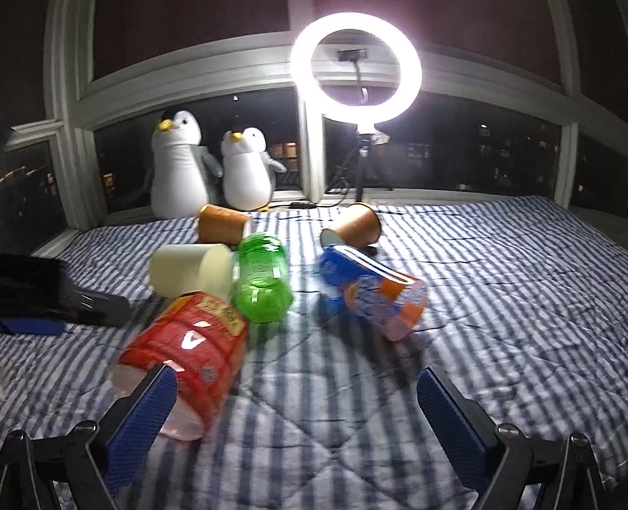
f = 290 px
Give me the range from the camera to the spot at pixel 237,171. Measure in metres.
0.658 m
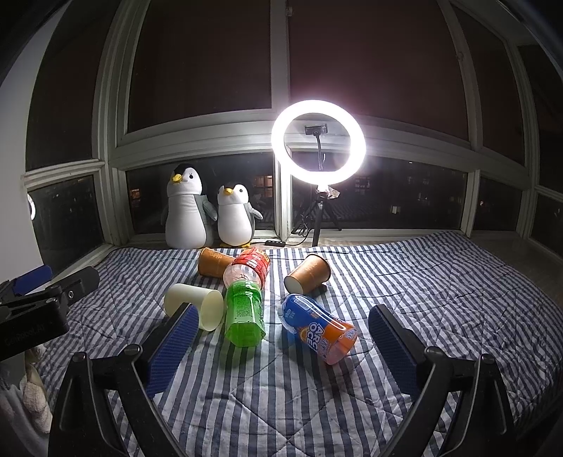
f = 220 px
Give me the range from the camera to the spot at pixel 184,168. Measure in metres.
0.627 m
